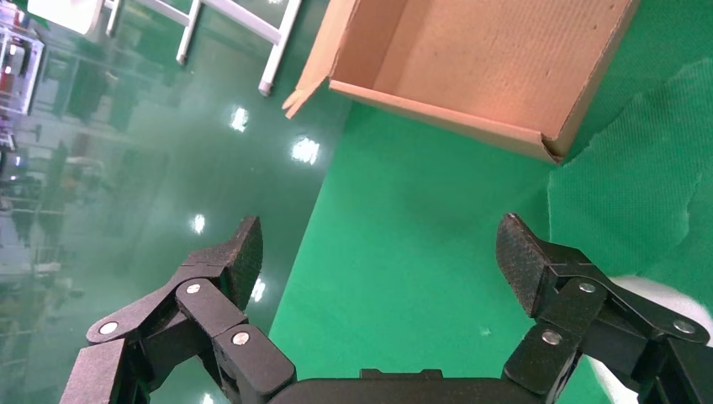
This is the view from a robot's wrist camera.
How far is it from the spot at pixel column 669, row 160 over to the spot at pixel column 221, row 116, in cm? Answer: I get 206.2 centimetres.
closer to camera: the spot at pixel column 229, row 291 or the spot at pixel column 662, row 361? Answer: Closer: the spot at pixel column 662, row 361
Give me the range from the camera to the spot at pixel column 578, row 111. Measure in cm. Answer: It's about 20.9 centimetres away.
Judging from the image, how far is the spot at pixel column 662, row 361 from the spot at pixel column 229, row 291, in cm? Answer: That's roughly 12.1 centimetres.
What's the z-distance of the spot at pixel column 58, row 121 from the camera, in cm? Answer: Around 350.0 centimetres.
